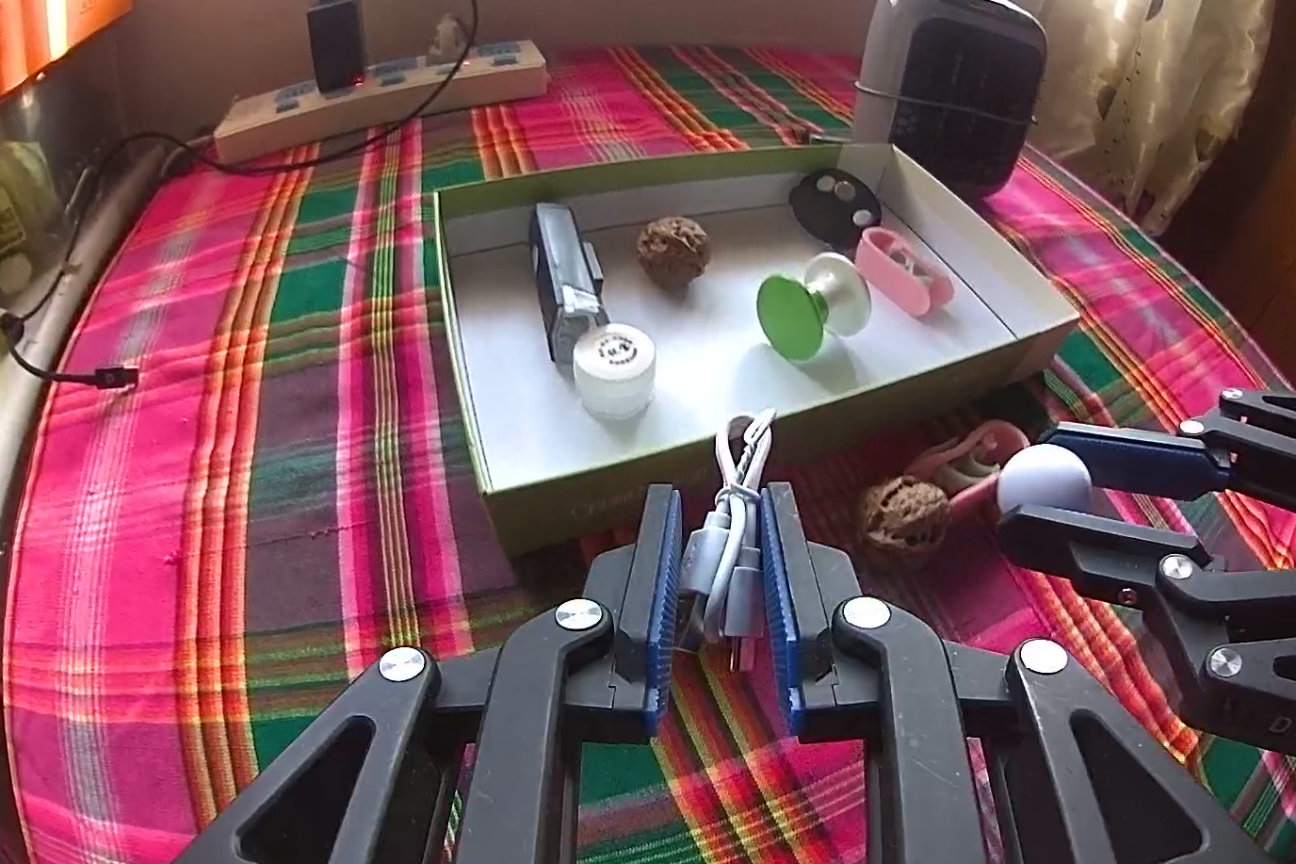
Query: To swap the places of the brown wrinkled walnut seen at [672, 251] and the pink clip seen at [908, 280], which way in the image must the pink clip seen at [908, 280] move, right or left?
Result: left
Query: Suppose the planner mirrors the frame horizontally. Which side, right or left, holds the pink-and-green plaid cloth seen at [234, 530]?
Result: right
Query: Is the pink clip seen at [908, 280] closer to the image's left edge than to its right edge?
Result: no
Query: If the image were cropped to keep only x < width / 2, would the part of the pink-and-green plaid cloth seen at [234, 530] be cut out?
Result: no
